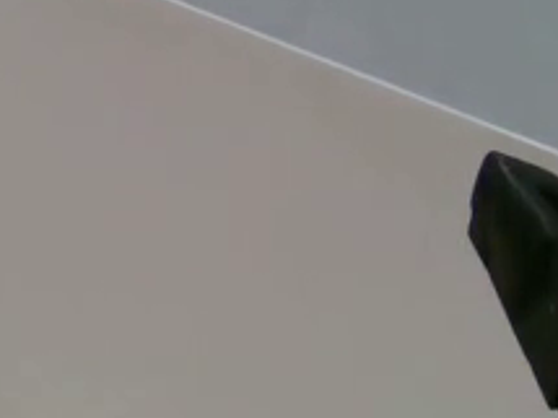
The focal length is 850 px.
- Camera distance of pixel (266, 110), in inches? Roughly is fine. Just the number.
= 20
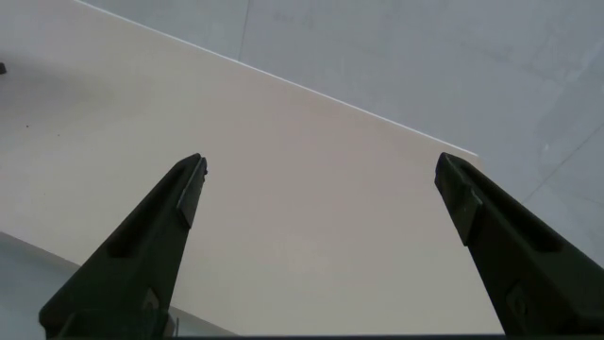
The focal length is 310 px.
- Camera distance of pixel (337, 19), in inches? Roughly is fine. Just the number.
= 25
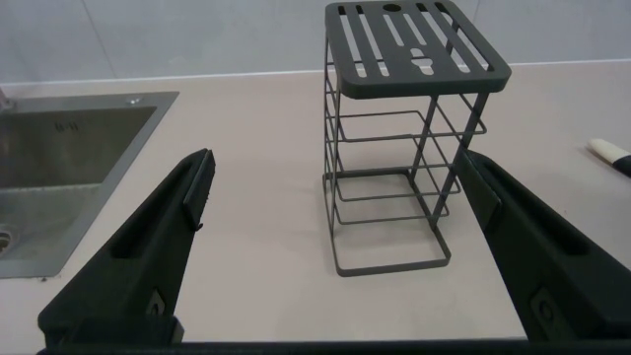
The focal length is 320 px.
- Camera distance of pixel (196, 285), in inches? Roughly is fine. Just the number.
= 13
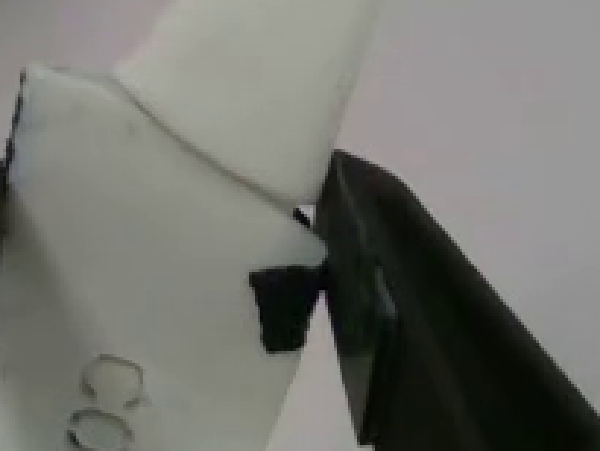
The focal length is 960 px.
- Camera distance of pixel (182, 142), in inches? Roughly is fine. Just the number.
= 4
